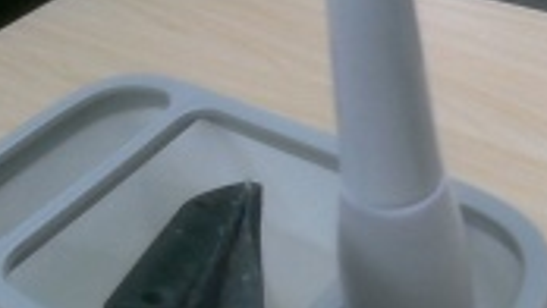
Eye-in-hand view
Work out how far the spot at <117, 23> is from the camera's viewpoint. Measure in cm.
48.3 cm
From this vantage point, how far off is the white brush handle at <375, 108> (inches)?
3.6 in
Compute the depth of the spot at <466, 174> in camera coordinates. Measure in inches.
12.1 in
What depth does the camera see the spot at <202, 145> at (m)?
0.206 m
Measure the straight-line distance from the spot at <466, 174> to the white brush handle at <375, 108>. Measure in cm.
22.8 cm
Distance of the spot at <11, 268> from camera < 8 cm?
no
